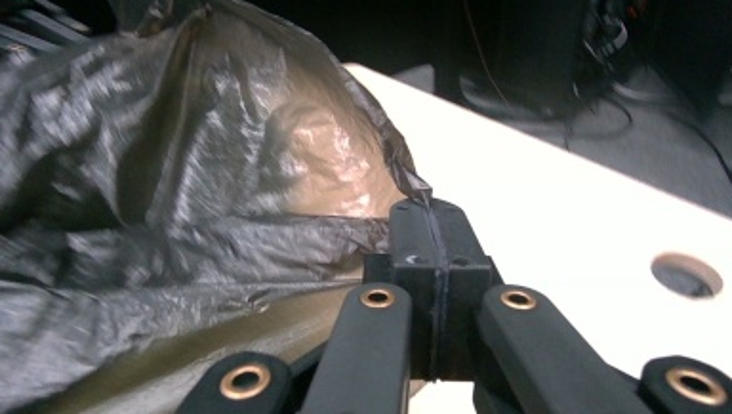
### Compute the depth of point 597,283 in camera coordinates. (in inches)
approx. 12.4 in

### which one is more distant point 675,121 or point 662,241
point 675,121

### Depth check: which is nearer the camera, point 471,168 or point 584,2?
point 471,168

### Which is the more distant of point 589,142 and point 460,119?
point 589,142

